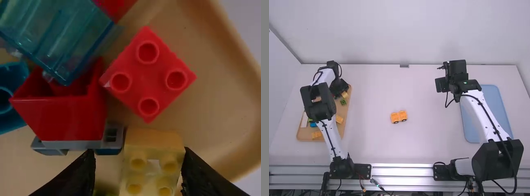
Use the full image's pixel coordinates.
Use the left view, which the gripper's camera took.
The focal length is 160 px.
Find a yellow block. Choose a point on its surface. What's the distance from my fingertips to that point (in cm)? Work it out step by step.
Where the fingertips would meet: pixel (134, 157), depth: about 9.5 cm
Yellow block: pixel (153, 142), depth: about 8.7 cm
Ahead = object depth - fingertip depth = 8.7 - 9.5 = -0.8 cm
Right of the fingertips: about 1.0 cm
Down from the fingertips: about -1.1 cm
Total distance = sqrt(ahead^2 + right^2 + down^2) = sqrt((-0.8)^2 + 1.0^2 + (-1.1)^2) = 1.7 cm
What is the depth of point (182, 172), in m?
0.092
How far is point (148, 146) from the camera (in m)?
0.084
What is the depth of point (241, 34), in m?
0.082
